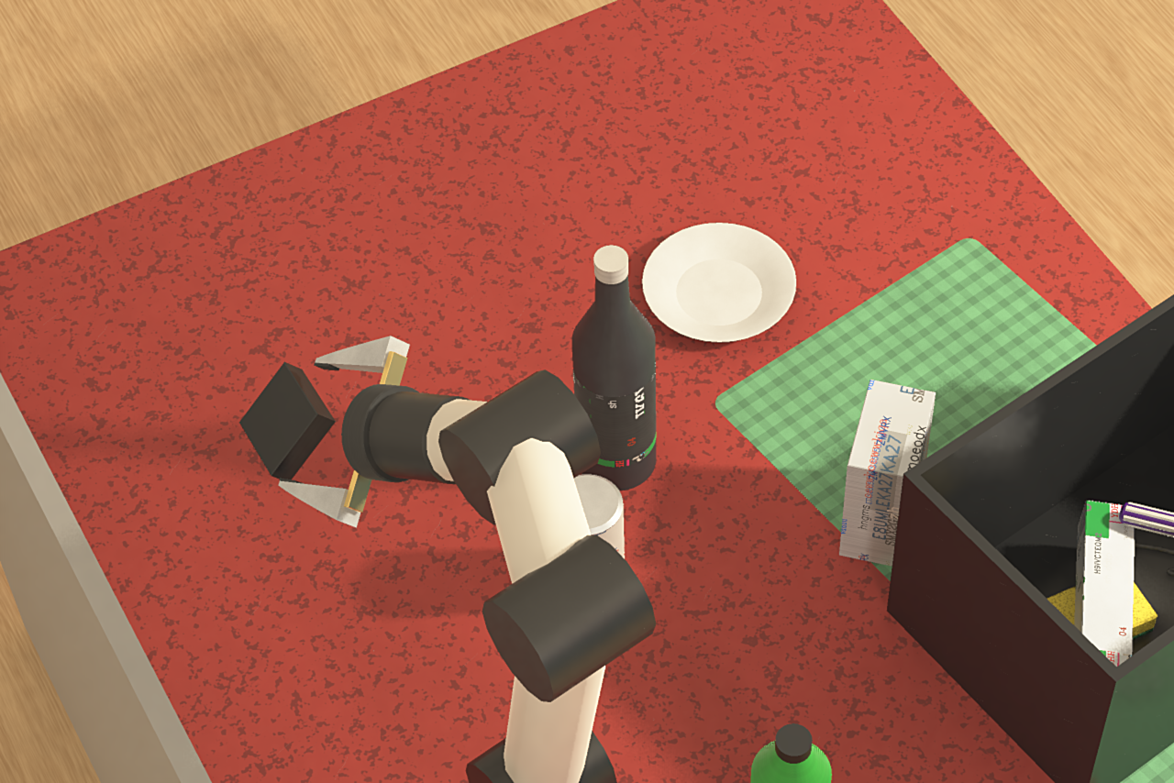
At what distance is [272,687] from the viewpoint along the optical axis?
7.821ft

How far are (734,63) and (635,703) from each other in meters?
0.801

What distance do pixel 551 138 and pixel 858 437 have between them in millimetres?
596

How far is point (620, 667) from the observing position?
2387 millimetres

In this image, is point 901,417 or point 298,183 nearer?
point 901,417

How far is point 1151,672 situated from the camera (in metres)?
2.152

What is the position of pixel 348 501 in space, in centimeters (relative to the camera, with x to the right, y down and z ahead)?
(-18.9, 8.8, 207.8)

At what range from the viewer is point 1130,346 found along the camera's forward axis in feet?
7.672

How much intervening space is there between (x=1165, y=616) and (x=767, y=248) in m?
0.556

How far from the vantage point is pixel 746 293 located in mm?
2639

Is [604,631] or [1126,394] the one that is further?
[1126,394]

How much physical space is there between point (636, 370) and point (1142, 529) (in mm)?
508

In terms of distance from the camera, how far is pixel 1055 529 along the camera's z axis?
2461 millimetres

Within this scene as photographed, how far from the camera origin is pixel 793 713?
7.720 ft

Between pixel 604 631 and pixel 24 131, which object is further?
pixel 24 131

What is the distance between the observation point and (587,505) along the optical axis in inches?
92.39

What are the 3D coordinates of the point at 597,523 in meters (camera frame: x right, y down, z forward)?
(0.009, 0.118, 2.335)

